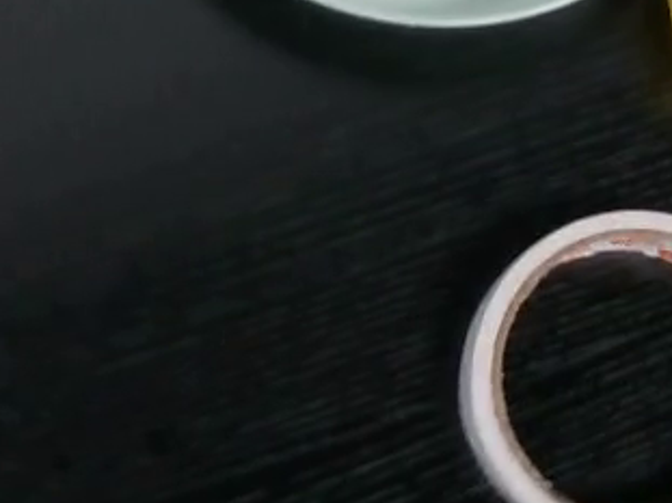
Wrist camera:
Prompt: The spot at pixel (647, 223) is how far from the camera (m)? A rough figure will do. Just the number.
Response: 0.36

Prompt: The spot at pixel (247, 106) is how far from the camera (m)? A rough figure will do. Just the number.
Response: 0.38

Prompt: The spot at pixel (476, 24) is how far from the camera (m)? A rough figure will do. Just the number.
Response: 0.38

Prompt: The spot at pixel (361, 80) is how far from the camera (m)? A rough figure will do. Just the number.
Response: 0.39

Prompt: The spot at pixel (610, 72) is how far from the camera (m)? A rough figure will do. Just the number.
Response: 0.39

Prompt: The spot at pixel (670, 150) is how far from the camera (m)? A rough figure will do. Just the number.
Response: 0.39

